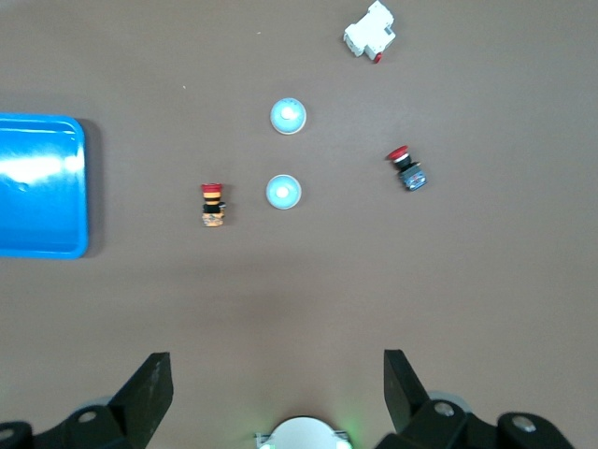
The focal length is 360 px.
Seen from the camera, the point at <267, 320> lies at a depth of 28in.
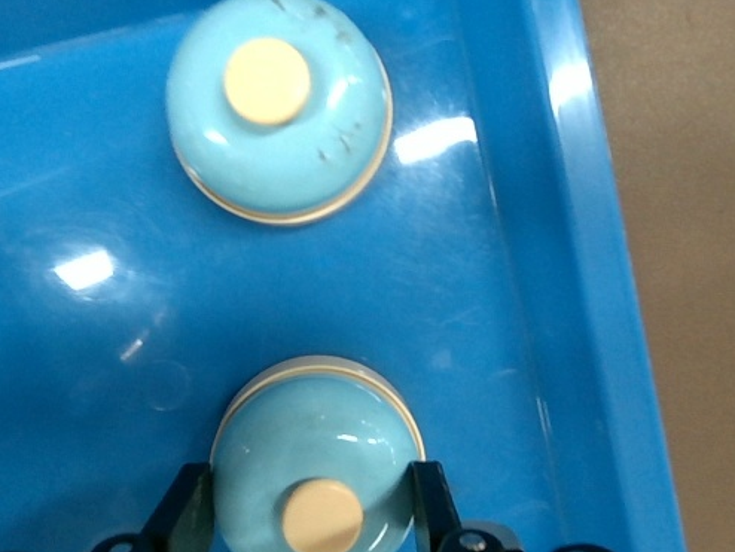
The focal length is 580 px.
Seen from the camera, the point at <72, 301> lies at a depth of 7in.
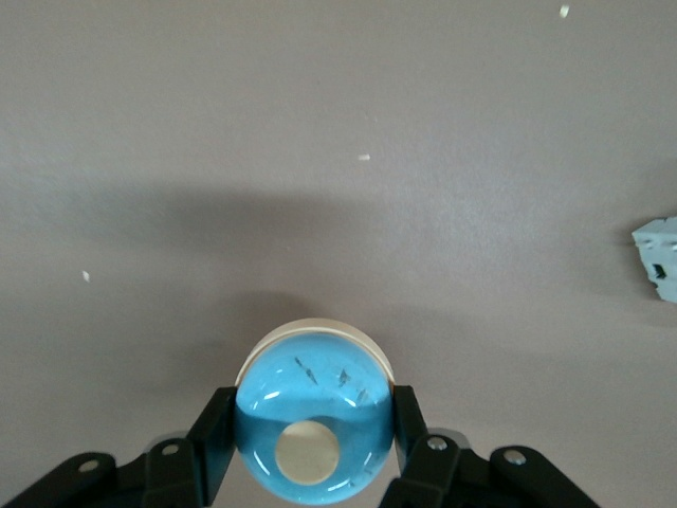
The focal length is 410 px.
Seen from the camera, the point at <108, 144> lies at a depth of 9in.
